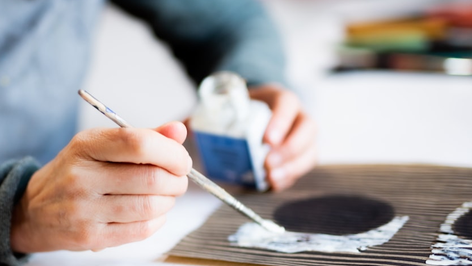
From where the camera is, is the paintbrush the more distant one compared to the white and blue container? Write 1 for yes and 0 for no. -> 0
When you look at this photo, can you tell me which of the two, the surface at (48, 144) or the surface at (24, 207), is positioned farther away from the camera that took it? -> surface at (48, 144)
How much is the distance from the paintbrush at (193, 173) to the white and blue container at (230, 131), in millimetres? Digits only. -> 89
